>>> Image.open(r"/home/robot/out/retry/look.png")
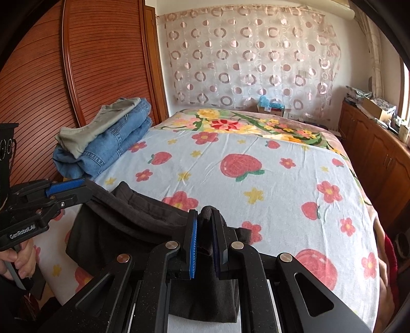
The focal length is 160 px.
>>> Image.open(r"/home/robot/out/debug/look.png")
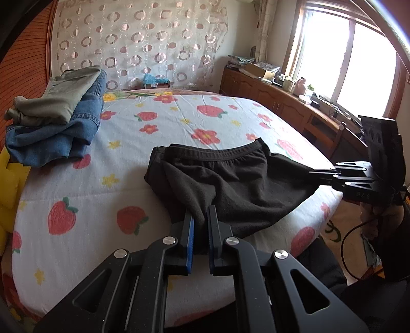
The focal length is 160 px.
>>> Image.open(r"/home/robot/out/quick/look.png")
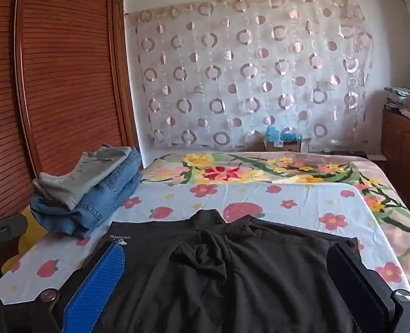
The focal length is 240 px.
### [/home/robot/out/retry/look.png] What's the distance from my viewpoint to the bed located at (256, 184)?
The camera is 0.236 m from the bed located at (256, 184).

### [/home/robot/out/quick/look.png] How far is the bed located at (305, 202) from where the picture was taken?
Roughly 0.407 m.

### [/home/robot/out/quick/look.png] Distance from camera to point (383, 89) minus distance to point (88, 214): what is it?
About 1.174 m.

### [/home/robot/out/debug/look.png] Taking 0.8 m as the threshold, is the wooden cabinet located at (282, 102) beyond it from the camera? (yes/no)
Yes

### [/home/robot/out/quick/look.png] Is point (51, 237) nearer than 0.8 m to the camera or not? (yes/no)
Yes

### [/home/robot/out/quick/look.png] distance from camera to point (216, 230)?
I'd say 0.357 m.

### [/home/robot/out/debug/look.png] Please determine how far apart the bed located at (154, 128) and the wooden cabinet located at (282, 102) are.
Close to 1.415 m.

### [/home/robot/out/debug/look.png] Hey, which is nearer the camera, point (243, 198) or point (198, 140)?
Point (243, 198) is closest.

